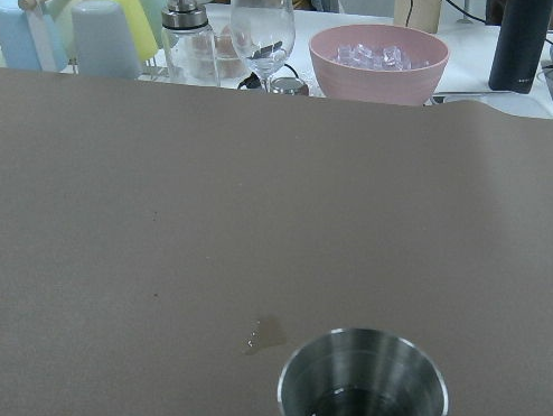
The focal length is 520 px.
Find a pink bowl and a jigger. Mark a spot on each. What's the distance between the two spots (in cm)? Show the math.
Pink bowl: at (409, 88), depth ≈ 67.1 cm
Jigger: at (361, 394), depth ≈ 17.2 cm
Offset in the image plane ≈ 27.0 cm
Depth offset = 67.1 − 17.2 = 49.9 cm
Total distance = √(offset in the image plane² + depth offset²) = √(27.0² + 49.9²) = 56.7 cm
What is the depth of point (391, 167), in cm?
46.1
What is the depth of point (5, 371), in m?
0.28
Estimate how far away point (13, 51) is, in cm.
61.8
